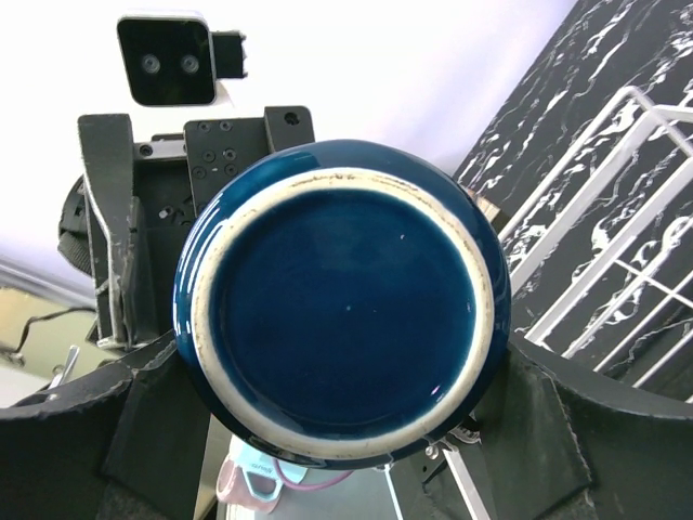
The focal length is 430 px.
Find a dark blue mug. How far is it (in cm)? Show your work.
Pixel: (342, 289)
Edges: (173, 304), (509, 304)
Size in pixels = 509 - 173 = 336 px
True size ≈ 7.8 cm
Distance = focal length × true size / size in pixels = 430 × 7.8 / 336 = 10.0 cm
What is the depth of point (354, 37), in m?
0.611
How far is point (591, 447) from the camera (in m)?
0.068
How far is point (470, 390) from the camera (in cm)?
10.1
